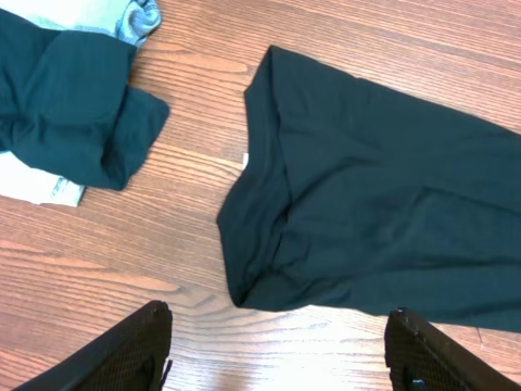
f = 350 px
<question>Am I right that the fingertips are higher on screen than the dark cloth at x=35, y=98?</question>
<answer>no</answer>
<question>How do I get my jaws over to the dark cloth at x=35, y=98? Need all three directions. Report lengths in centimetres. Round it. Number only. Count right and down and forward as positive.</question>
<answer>-27, 0, 31</answer>
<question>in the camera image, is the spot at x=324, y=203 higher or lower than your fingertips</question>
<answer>higher</answer>
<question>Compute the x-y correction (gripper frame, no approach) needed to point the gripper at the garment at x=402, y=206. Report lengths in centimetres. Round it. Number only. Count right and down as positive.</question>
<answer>15, 13</answer>
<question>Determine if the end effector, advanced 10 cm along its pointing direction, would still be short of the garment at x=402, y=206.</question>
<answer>yes</answer>
